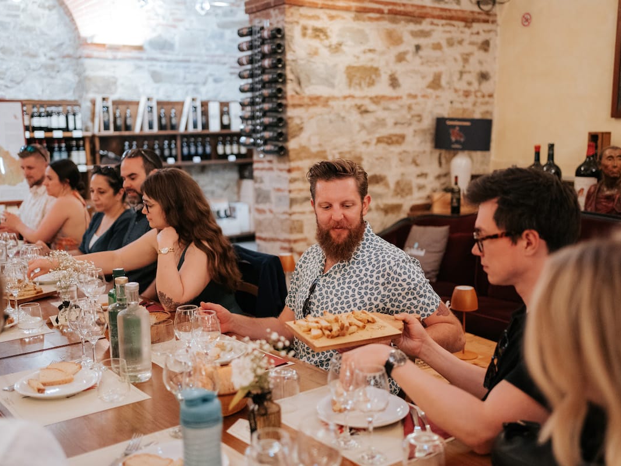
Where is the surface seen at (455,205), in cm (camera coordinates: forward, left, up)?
(580, -130, 24)

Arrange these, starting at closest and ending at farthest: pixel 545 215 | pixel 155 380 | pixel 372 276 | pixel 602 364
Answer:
1. pixel 602 364
2. pixel 545 215
3. pixel 155 380
4. pixel 372 276

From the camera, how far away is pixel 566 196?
166 cm

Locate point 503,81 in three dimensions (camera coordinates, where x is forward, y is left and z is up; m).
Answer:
(6.58, -1.97, 1.55)

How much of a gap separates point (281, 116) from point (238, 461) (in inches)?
168

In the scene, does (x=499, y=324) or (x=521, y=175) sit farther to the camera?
(x=499, y=324)

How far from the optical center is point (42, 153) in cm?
564

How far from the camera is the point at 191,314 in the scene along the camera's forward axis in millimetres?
2087

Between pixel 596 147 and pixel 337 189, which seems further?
pixel 596 147

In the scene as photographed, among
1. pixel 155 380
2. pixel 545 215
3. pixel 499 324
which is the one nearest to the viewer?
pixel 545 215

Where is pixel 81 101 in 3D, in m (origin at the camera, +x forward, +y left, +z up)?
(8.00, 2.83, 1.62)

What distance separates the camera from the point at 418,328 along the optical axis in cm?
204

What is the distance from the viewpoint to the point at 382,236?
578 centimetres

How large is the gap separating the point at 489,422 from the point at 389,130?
4.82 metres

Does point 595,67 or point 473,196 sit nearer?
point 473,196

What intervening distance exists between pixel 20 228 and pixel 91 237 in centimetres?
98

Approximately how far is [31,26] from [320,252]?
6.51 m

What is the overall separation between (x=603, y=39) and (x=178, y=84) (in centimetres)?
543

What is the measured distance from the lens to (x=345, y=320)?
2.07 metres

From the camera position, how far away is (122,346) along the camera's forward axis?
79.5 inches

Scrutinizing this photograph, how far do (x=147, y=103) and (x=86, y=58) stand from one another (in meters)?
0.88

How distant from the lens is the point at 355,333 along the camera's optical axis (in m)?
2.04

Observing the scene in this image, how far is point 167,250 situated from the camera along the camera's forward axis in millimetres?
2943
